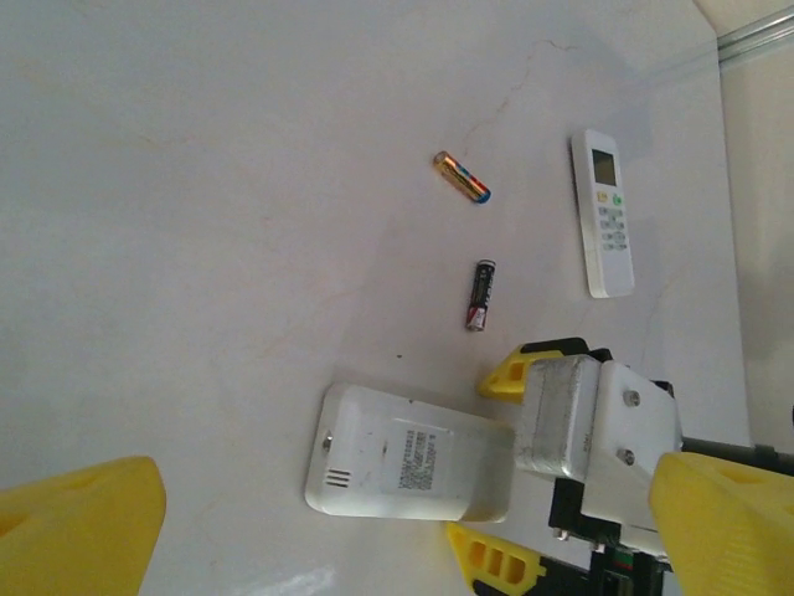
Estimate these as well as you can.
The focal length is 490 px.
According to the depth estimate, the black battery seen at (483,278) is 288 mm from the camera.
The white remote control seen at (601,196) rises 17 mm from the table.
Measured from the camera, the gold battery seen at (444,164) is 276 mm away.
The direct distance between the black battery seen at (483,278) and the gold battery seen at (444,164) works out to 69 mm.
